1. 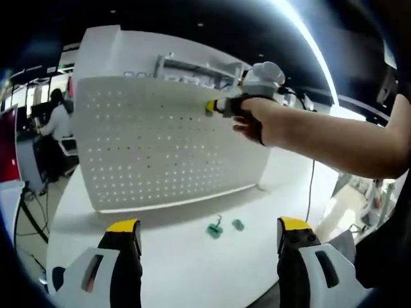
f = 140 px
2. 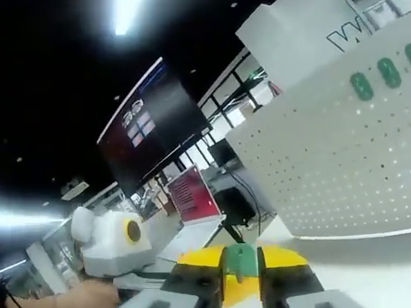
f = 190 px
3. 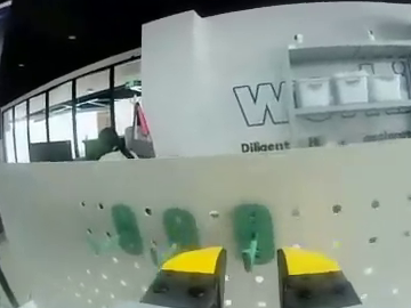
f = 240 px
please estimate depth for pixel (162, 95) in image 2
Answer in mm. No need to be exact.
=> 690
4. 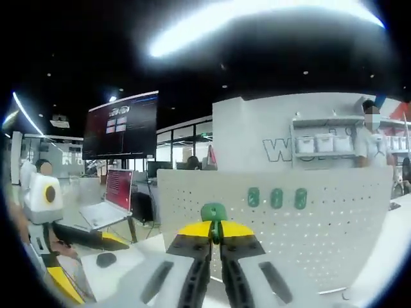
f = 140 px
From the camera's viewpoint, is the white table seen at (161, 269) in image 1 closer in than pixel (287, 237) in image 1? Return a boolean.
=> false
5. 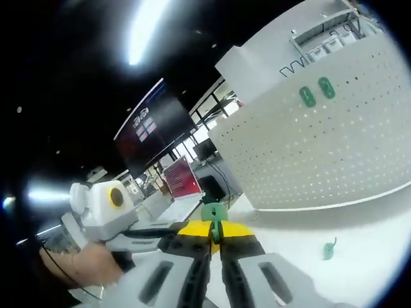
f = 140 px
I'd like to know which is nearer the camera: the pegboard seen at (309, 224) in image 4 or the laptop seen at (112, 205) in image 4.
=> pegboard
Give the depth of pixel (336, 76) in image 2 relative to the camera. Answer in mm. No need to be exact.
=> 216
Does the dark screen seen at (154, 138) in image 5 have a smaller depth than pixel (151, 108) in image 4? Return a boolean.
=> false
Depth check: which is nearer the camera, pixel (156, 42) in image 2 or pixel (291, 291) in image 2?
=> pixel (291, 291) in image 2
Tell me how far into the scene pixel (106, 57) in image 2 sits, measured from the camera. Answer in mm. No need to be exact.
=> 1950
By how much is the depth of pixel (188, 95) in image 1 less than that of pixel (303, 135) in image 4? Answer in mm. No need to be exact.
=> 1838
